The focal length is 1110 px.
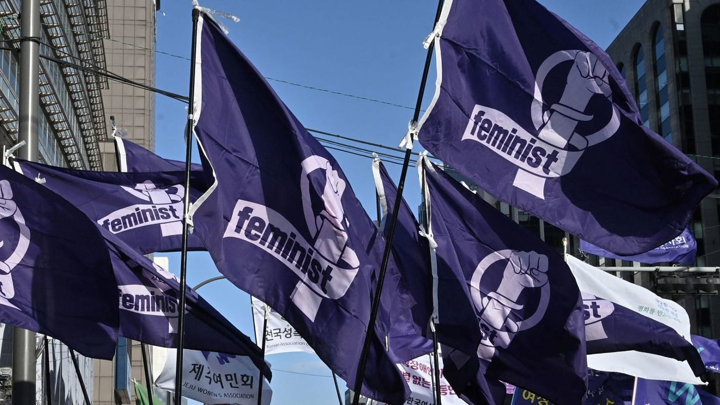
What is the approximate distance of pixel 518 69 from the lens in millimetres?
9445

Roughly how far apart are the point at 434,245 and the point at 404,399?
1.55 metres

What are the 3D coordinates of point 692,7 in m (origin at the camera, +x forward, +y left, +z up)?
(66.56, -19.94, 11.68)

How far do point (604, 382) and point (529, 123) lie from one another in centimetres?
1094

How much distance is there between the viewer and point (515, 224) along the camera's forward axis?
36.2ft

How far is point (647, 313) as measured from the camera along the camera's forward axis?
1644cm

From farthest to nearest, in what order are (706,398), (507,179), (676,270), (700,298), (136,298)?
(700,298), (676,270), (706,398), (136,298), (507,179)

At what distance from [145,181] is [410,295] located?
12.1 feet

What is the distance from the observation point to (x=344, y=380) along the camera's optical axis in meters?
9.05

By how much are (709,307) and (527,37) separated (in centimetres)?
5605

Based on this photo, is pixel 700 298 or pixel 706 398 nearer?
pixel 706 398

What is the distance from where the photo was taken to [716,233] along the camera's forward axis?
208ft

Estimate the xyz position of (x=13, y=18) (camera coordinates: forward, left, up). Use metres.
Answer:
(22.16, 6.92, 3.68)

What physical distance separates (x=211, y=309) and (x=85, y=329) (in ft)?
4.41

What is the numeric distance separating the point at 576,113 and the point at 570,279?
2.02 meters

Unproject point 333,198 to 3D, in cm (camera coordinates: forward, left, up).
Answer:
(923, 22, 4)

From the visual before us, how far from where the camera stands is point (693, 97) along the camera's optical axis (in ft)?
216

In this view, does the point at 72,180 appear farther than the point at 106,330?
Yes

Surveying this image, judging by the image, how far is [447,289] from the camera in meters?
10.5

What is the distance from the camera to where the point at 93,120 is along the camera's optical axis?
4212 cm

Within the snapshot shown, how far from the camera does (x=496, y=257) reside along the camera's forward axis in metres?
11.0

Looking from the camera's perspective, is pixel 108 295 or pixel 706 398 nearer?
pixel 108 295

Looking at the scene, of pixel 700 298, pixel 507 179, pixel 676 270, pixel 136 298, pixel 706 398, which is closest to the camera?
pixel 507 179
